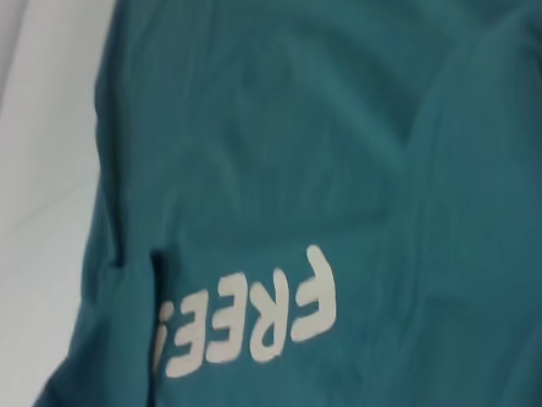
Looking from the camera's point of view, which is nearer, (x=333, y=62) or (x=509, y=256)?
(x=509, y=256)

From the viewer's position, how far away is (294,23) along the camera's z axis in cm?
50.4

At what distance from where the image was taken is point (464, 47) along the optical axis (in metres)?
0.355

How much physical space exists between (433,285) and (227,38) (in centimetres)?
32.6

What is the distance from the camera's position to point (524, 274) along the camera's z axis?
275mm

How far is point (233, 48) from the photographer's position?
22.22 inches

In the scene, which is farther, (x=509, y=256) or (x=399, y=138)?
(x=399, y=138)

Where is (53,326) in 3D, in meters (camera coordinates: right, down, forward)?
(-0.189, 0.108, 0.662)

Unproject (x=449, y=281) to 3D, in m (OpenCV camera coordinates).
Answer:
(0.076, 0.033, 0.308)

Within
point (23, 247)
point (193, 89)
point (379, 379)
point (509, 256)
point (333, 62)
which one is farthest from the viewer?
point (23, 247)

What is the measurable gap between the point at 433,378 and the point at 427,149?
0.371 feet

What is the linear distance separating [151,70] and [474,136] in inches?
16.38

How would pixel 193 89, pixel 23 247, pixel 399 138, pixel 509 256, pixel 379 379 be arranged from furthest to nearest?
pixel 23 247 > pixel 193 89 > pixel 399 138 > pixel 379 379 > pixel 509 256

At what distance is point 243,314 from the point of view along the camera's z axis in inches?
17.22

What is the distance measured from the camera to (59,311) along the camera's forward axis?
0.664 meters

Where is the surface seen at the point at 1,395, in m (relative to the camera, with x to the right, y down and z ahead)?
(-0.246, 0.177, 0.702)

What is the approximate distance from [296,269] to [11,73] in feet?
2.587

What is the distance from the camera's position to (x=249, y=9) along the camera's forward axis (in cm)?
56.5

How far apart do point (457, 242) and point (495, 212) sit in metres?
0.024

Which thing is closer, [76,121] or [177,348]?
[177,348]

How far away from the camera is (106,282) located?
0.584 m

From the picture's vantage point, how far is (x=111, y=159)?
2.184 ft

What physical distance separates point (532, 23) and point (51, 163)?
0.601 m
